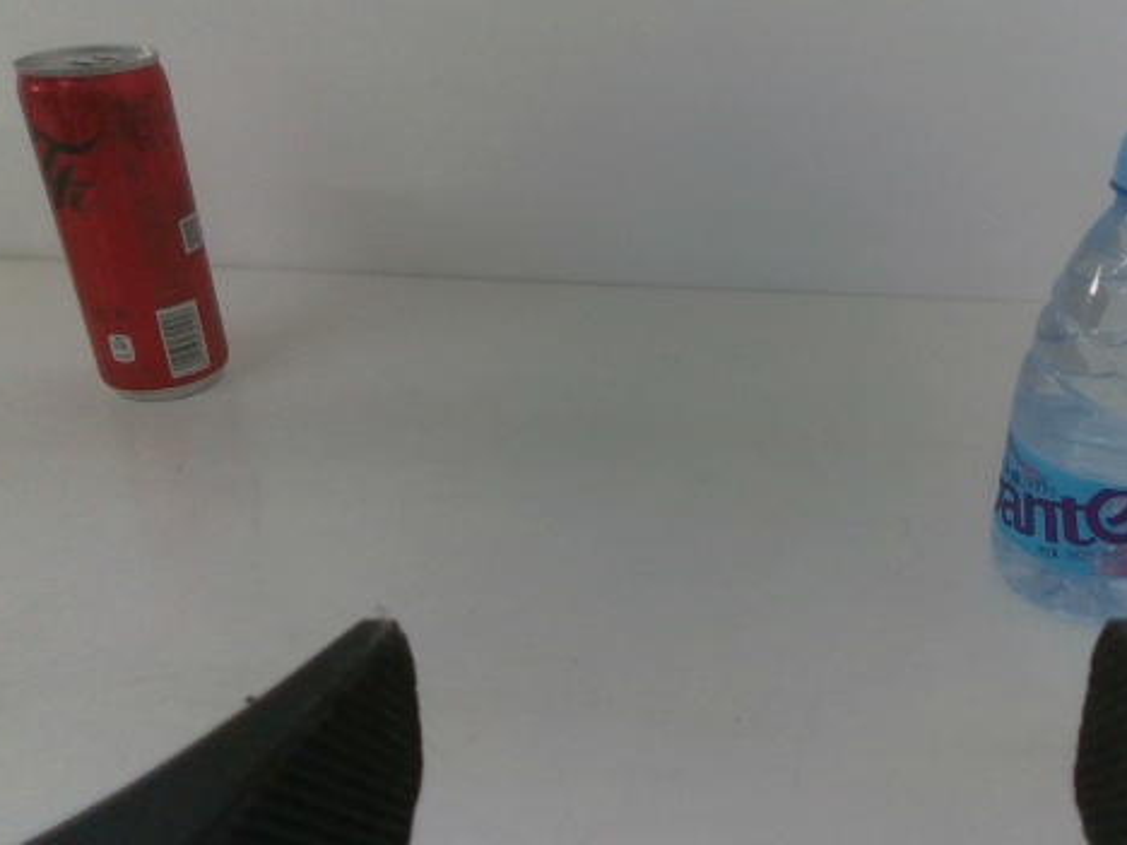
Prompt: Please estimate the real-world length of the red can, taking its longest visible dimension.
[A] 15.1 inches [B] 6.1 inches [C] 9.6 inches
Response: [B]

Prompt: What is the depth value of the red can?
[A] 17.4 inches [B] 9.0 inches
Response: [A]

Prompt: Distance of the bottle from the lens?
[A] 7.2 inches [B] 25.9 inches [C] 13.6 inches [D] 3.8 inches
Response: [C]

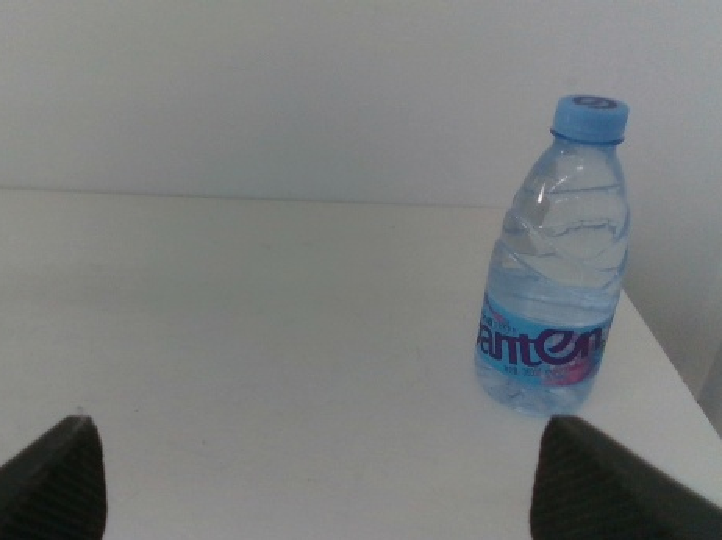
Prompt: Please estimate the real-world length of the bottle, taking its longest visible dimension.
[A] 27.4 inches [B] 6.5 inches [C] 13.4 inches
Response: [B]

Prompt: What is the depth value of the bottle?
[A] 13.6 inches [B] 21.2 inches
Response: [A]

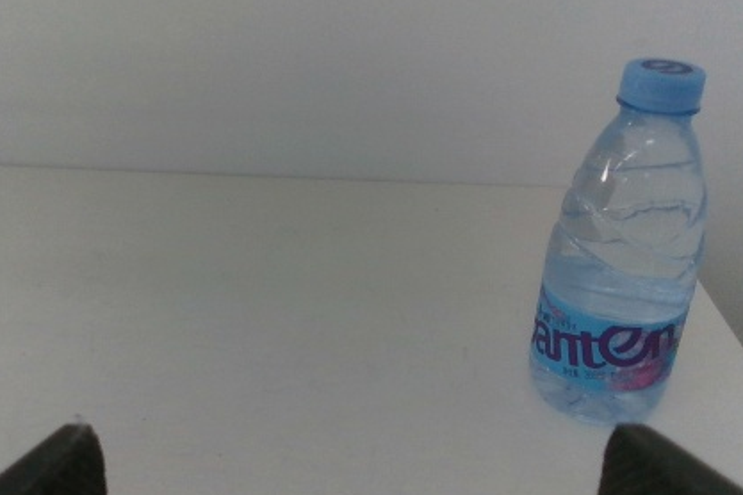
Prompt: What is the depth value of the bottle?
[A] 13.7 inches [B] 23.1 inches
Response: [A]

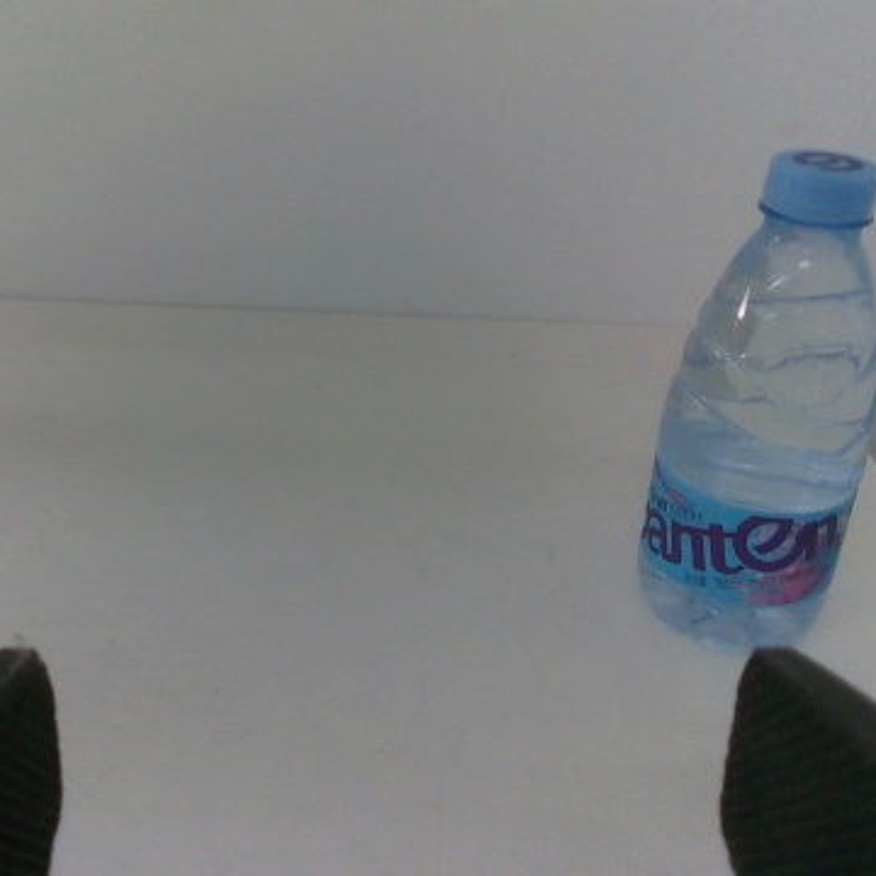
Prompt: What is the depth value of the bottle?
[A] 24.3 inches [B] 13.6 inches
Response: [B]

